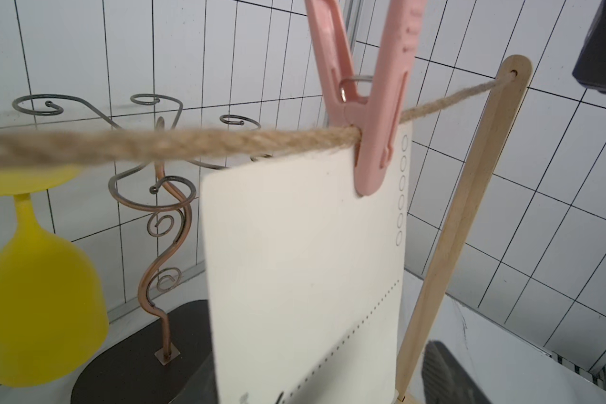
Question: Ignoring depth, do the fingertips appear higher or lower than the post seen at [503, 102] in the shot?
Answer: Lower.

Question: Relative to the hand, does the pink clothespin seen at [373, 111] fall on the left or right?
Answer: Right.

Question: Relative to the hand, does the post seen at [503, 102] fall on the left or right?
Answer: Right.

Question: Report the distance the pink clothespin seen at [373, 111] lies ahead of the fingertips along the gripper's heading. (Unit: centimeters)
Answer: 3.1 centimeters.

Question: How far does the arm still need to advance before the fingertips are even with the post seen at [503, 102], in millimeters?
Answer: 234 millimeters.

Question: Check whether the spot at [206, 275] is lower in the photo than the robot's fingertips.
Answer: No.

